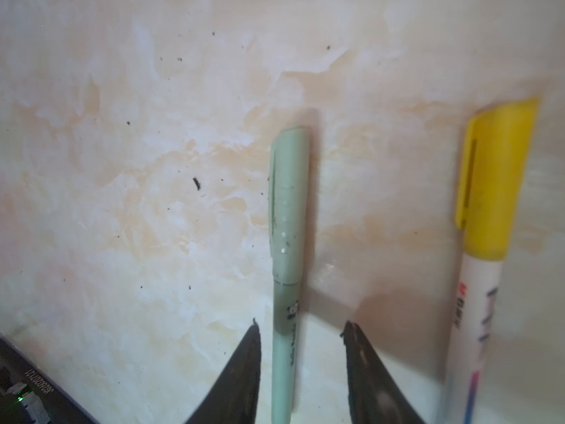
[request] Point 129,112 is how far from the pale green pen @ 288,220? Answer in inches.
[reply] 4.3 inches
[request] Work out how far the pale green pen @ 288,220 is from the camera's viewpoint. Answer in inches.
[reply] 3.7 inches
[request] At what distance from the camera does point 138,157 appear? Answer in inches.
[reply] 5.5 inches
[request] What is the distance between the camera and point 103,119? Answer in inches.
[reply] 5.7 inches
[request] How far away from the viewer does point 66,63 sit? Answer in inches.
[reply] 5.9 inches
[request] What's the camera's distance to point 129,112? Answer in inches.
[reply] 5.3 inches
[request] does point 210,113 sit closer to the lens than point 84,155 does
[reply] yep
